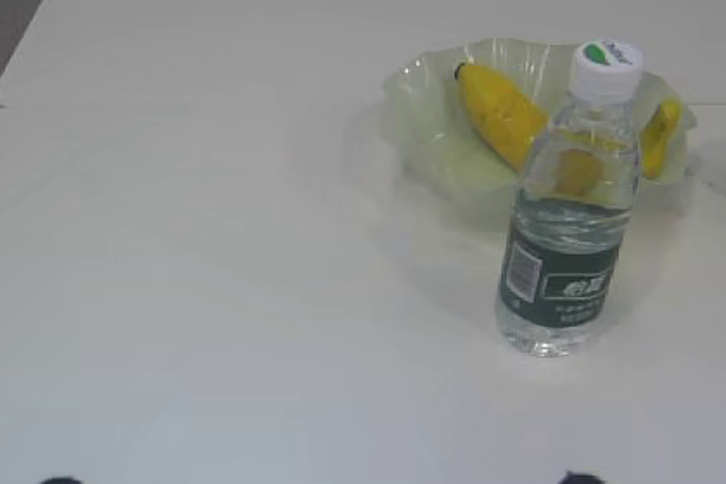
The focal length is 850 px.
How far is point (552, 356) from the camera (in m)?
0.498
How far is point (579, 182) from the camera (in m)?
0.424
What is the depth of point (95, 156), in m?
0.660
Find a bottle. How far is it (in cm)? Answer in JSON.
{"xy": [579, 178], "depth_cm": 42.3}
